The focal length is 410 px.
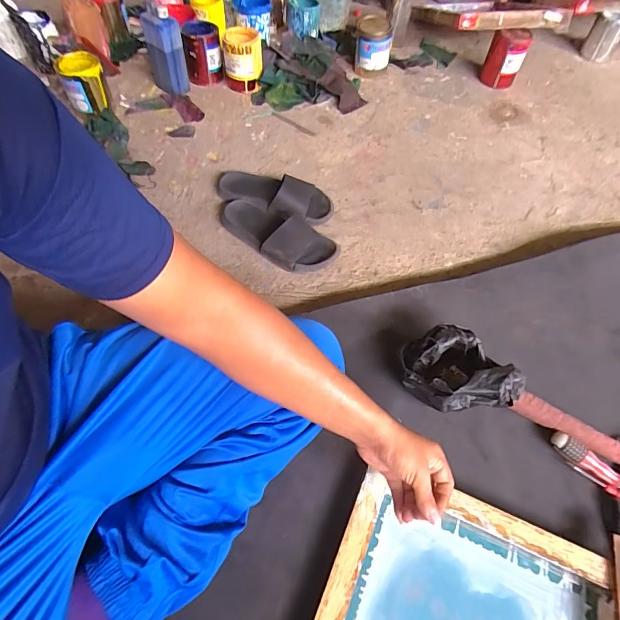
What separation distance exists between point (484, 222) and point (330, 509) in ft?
2.422

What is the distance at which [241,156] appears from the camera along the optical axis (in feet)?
3.328

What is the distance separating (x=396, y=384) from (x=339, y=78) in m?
0.928

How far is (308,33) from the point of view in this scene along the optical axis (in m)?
1.210

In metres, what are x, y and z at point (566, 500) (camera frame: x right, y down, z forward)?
(0.386, 0.286, 0.610)

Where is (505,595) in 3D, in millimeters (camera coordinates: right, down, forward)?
(261, 381, 543)

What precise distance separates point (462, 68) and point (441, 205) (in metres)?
0.625

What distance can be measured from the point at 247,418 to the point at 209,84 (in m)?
1.008

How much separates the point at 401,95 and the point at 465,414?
38.33 inches

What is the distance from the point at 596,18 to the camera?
129.2 cm

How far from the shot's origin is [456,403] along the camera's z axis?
64.1 cm

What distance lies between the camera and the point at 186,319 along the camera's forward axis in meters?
0.387

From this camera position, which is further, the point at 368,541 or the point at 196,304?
the point at 368,541

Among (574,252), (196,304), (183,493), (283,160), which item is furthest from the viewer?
(283,160)

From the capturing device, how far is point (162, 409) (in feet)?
1.651

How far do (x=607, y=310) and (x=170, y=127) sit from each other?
1081 millimetres

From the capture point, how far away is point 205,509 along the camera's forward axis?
0.518m

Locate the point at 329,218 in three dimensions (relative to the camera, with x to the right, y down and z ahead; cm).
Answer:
(4.4, -20.7, 92.1)

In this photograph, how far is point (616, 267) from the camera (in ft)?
2.757

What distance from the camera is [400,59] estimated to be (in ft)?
4.207

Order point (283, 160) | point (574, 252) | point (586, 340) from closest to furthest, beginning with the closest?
1. point (586, 340)
2. point (574, 252)
3. point (283, 160)

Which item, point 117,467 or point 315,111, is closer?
point 117,467

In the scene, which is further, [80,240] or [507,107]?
[507,107]
